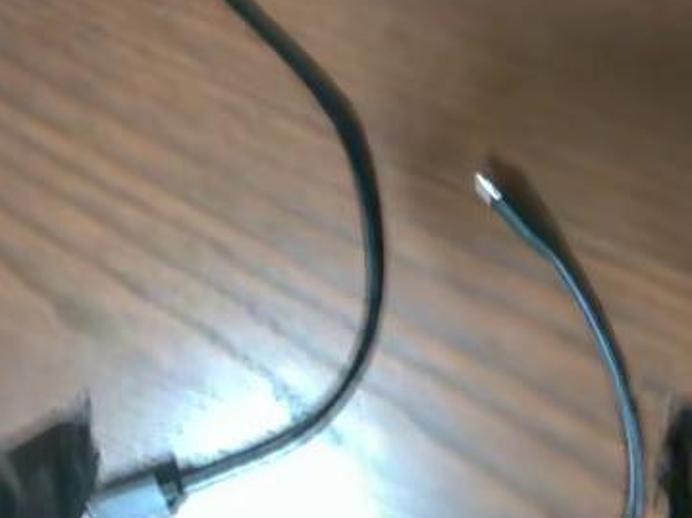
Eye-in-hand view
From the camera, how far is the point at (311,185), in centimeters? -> Estimated at 19.8 centimeters.
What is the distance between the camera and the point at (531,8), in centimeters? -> Its depth is about 18.2 centimeters.
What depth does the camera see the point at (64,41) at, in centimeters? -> It's about 21.0 centimeters away.
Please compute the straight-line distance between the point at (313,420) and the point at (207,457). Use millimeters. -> Straight line: 39 millimeters.
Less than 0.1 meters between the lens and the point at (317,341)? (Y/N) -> N.
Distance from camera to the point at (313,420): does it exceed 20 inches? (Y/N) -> N.
